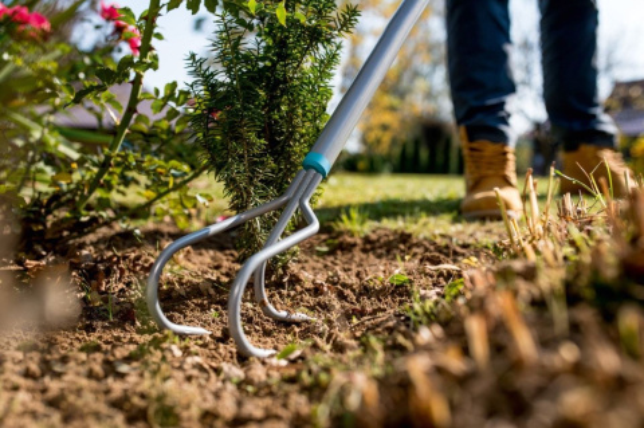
**Question:** teleop here, will the tan leather boot at 489,179 fit between the pads at 0.062 m open? (yes/no)
**Answer:** No

